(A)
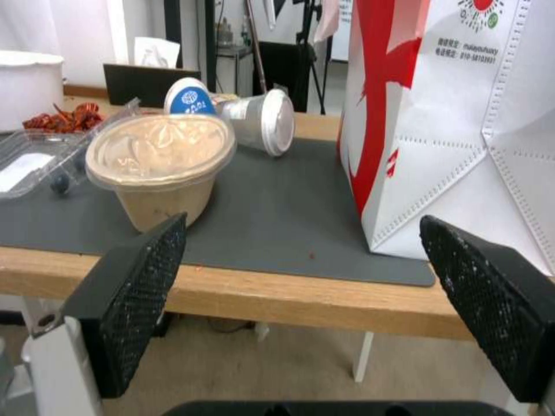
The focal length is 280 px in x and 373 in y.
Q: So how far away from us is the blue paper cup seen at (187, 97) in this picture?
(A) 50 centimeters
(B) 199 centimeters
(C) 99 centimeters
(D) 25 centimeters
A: A
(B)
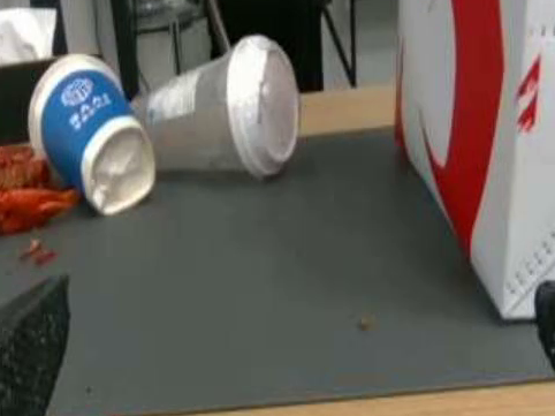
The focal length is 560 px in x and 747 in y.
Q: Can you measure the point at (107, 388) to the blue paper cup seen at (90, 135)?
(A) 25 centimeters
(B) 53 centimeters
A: A
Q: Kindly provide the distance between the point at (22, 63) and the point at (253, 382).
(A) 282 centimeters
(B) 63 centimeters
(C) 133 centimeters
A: B
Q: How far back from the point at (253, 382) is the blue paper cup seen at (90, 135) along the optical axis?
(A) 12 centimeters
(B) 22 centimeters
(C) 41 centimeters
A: B
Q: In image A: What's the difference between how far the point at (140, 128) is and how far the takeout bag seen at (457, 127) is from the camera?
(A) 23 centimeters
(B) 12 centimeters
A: B
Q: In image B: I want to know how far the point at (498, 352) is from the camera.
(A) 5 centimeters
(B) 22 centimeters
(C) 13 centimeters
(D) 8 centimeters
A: B
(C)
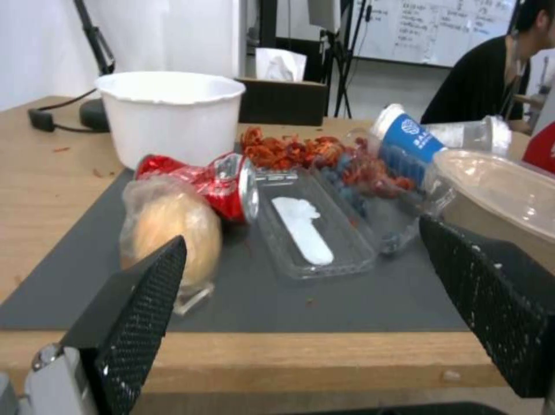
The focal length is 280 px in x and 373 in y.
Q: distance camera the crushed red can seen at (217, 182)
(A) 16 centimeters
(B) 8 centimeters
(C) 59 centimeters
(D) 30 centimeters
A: D
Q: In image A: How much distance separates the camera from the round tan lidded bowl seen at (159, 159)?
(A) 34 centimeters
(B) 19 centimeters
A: A
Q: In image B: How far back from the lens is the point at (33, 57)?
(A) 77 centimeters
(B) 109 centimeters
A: A
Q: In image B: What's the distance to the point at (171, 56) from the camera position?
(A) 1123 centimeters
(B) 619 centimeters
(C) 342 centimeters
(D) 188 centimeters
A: D
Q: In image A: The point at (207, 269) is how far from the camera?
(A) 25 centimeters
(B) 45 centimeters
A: A
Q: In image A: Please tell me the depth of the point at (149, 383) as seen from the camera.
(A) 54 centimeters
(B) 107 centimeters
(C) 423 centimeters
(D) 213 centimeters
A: B
